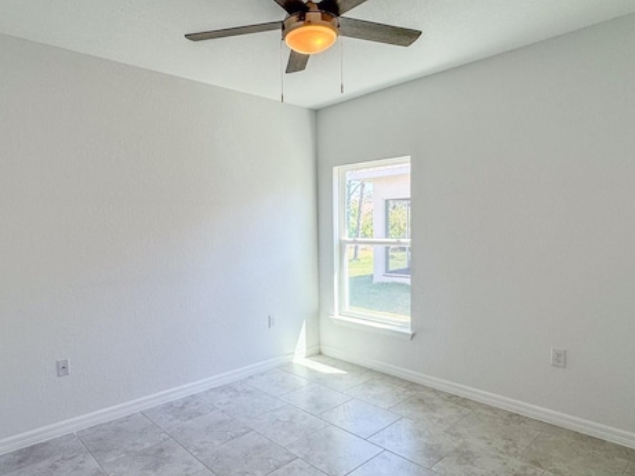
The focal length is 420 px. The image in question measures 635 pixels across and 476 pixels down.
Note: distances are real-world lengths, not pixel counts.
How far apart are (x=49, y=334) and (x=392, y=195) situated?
281 cm

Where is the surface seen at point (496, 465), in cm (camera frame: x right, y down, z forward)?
(95, 122, 227)

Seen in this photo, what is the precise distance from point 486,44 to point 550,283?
62.3 inches

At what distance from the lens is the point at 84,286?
8.77 feet

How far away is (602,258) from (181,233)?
278 centimetres

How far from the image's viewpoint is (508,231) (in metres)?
2.95

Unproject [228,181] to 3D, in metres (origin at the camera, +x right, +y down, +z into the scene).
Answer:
(-0.75, -0.46, 3.45)

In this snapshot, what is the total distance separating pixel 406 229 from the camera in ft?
11.9

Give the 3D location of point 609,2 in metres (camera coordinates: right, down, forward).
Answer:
(1.52, -1.23, 2.32)

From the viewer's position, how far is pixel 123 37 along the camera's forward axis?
8.08 ft

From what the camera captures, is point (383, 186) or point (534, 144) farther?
point (383, 186)

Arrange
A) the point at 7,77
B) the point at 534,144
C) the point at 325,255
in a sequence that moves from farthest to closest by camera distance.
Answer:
the point at 325,255 → the point at 534,144 → the point at 7,77

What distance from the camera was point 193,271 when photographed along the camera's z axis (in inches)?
128

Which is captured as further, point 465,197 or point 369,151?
point 369,151

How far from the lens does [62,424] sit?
8.38 feet

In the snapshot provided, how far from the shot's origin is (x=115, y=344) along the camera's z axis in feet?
9.21

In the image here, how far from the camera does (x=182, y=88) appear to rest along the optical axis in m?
3.14

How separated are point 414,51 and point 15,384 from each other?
3254 mm

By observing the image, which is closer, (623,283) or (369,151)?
(623,283)

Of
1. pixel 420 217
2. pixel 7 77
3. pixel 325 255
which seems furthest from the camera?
pixel 325 255

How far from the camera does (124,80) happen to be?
2833 mm

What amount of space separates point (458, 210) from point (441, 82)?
97 cm

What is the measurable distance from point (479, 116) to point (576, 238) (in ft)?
3.41
